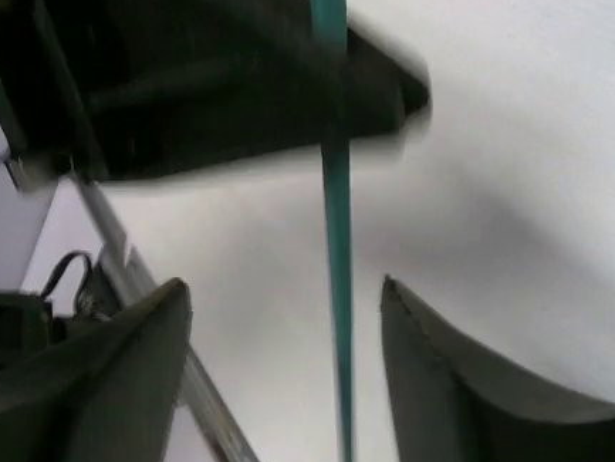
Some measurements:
Q1. Determine whether pixel x=290, y=455 or pixel x=33, y=437 is closer to the camera. Reply in plain English.
A1. The nearer one is pixel x=33, y=437.

Q2. Is pixel x=151, y=403 at a shallower depth than pixel x=40, y=430? (Y/N)
A2. N

Q3. Report the depth value at pixel x=489, y=206. Reply in plain English.
A3. I'd say 30.4 cm.

